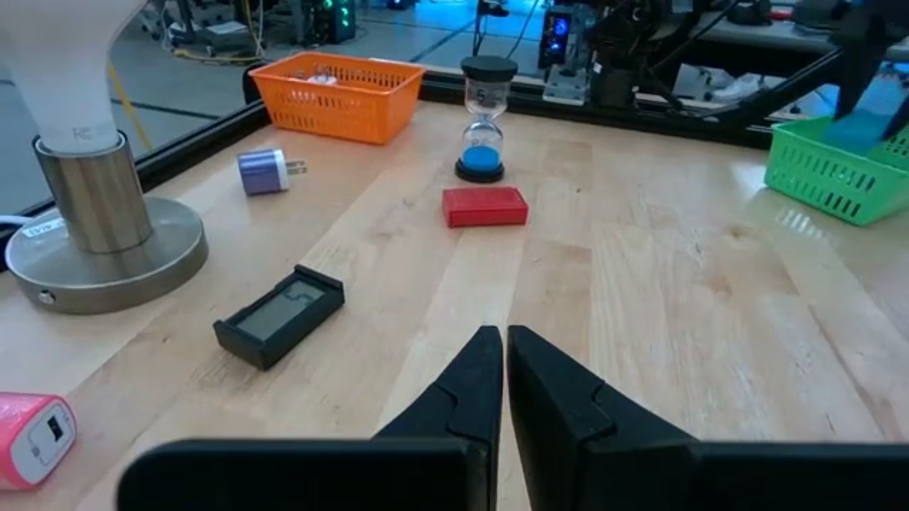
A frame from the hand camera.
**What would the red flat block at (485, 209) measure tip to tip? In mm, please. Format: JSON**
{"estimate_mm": 64}

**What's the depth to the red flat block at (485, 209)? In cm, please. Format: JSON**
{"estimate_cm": 34.4}

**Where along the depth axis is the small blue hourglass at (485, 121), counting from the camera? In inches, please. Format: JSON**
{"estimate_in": 15.6}

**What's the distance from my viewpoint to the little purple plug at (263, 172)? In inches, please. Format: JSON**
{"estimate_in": 14.0}

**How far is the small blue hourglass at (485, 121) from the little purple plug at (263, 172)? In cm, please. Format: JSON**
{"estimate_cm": 18.6}

